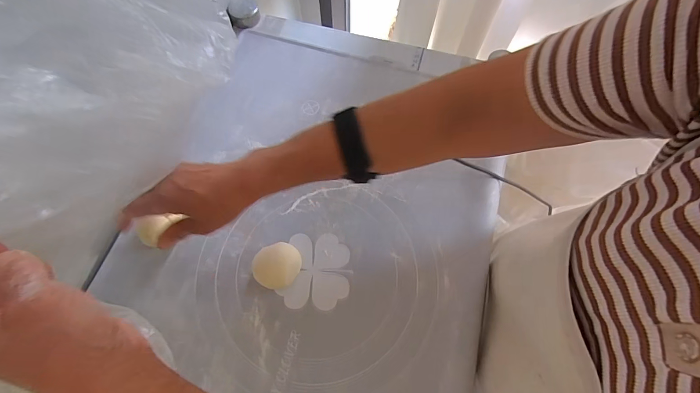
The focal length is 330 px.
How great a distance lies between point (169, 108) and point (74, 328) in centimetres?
16.2

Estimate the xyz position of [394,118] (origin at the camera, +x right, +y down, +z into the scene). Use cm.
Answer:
(4.0, -6.9, 29.5)

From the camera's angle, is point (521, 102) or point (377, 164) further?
point (377, 164)

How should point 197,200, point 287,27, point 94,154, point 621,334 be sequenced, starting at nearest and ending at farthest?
point 621,334, point 94,154, point 197,200, point 287,27

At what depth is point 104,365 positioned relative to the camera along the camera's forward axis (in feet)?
0.609

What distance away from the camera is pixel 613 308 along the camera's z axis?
0.204 m

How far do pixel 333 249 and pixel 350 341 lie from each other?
0.365ft

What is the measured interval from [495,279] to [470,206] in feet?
0.321

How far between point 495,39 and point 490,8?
0.177 ft

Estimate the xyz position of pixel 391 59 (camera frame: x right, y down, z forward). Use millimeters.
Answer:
(66, -217, 527)

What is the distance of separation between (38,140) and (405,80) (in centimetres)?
43.7

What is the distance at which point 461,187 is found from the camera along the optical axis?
458mm

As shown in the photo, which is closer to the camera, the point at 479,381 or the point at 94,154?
the point at 94,154

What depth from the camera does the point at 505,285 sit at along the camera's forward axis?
0.372m

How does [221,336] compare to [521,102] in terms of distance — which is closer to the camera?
[521,102]

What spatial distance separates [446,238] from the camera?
430 mm

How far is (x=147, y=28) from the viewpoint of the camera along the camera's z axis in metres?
0.261

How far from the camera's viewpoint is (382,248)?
42.8 centimetres

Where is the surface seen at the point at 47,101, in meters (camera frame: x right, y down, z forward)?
(-0.202, -0.063, 0.222)

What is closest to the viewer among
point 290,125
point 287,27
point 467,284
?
point 467,284

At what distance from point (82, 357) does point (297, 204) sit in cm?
28.9

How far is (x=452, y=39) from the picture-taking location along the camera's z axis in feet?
1.963

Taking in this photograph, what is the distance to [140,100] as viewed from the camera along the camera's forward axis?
25.2 cm
